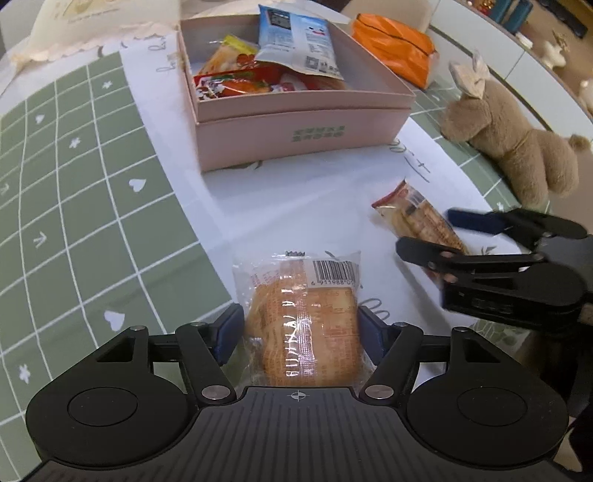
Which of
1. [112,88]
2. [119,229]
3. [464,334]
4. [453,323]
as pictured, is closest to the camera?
[464,334]

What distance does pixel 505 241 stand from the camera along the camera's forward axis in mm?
256

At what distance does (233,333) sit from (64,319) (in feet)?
0.44

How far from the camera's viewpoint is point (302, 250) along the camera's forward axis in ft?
0.65

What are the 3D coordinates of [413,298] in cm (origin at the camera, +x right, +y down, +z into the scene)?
(9.0, 4.1, 19.9)

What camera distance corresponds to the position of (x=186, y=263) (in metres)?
0.17

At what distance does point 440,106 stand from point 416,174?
0.676ft

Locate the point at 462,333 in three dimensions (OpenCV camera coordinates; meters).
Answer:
(0.060, 0.032, 0.084)

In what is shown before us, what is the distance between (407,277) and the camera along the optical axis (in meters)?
0.21

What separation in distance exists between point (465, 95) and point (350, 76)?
6.35 inches

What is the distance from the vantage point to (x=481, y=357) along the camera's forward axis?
7.1 centimetres

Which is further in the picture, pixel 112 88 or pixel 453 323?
pixel 112 88

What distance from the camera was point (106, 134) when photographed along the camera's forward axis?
0.684ft

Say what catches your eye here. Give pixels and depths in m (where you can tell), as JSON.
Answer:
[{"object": "green checked tablecloth", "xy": [73, 204], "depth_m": 0.172}, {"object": "clear-wrapped bread snack", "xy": [302, 314]}, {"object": "pink box", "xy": [296, 110], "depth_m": 0.189}]

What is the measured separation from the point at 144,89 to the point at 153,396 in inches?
12.66

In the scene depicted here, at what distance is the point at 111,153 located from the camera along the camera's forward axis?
0.658 feet

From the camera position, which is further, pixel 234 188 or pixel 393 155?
pixel 393 155

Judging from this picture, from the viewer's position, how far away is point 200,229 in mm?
188
